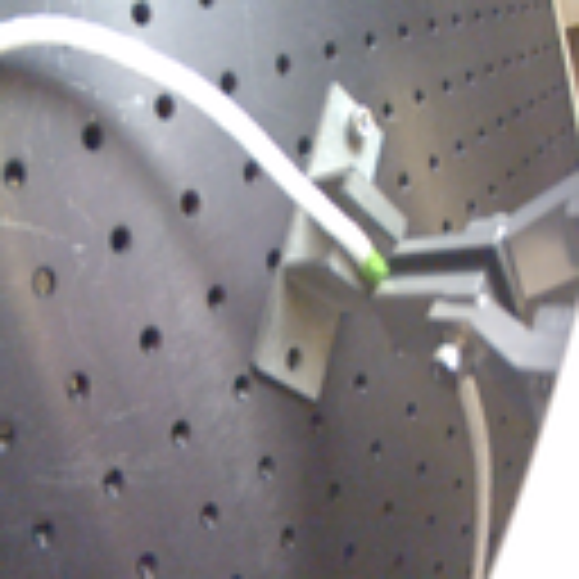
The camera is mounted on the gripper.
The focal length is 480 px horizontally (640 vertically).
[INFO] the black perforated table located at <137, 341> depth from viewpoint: 0.142 m
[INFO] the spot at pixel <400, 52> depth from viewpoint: 0.213 m
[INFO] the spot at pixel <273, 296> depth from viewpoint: 0.168 m
